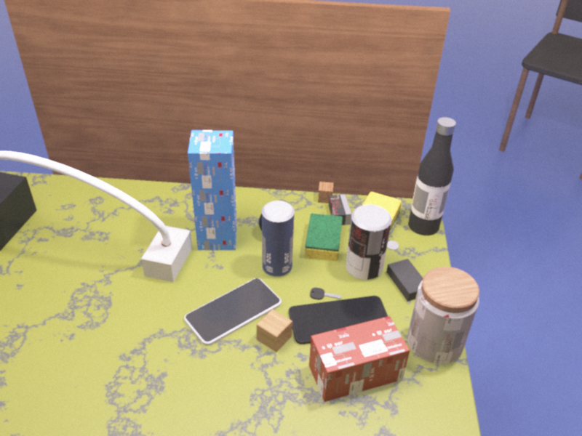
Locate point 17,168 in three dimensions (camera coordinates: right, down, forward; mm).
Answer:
(-1218, -219, 2703)

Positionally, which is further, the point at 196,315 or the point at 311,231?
the point at 311,231

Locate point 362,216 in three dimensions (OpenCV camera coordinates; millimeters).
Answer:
(118, -3, 995)

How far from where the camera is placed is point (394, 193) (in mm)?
1630

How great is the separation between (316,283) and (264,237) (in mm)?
125

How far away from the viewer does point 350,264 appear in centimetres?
104.5

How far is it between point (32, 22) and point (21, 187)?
1.625 ft

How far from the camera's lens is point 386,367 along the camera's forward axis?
860 millimetres

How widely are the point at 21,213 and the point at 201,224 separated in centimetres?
35.0

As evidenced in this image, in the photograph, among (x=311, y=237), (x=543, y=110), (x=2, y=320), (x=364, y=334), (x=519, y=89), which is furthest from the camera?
(x=543, y=110)

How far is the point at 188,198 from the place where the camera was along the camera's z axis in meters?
1.212

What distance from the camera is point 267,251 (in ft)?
3.336

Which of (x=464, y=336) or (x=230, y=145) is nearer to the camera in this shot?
(x=464, y=336)

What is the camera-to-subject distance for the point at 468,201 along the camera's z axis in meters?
2.608

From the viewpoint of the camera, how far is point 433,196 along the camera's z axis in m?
1.084

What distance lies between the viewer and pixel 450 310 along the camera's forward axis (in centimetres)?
84.3

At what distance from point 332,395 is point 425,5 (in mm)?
3978

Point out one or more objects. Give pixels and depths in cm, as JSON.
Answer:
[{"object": "key", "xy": [321, 294], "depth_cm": 102.0}, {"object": "can", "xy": [367, 241], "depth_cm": 99.0}]
